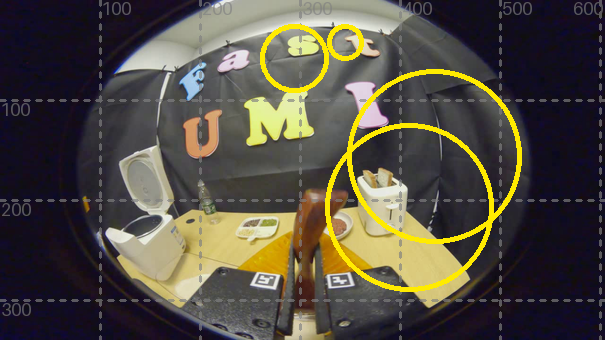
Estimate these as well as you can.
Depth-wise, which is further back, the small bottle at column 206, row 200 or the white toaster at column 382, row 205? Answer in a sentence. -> The small bottle is further away.
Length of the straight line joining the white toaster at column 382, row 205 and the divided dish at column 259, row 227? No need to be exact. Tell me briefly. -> Approximately 45 cm.
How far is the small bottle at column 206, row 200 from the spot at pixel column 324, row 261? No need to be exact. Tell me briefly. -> ~66 cm
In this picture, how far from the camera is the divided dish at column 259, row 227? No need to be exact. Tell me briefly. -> Roughly 53 cm from the viewpoint.
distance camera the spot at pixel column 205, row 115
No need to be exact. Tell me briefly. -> Roughly 73 cm from the viewpoint.
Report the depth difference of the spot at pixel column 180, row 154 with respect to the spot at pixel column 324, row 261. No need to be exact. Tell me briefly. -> Around 67 cm deeper.
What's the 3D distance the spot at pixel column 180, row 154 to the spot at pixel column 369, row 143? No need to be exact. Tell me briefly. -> Approximately 117 cm.
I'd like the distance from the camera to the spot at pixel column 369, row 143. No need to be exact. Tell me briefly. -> 69 cm or so.
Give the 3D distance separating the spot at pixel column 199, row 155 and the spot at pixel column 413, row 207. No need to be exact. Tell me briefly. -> Looks like 139 cm.
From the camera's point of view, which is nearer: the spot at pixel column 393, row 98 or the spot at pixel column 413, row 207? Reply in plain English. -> The spot at pixel column 393, row 98, by the look of it.
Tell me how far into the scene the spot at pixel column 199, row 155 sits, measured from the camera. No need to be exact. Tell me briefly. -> Depth: 76 cm.
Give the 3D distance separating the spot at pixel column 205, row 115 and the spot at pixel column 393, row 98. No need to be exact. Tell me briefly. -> Estimated: 113 cm.
